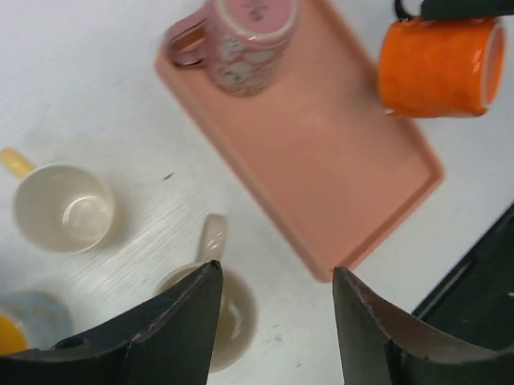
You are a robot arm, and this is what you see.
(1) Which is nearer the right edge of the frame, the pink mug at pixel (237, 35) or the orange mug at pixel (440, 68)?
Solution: the orange mug
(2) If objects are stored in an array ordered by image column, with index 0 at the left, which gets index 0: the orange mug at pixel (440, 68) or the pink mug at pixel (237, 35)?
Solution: the pink mug
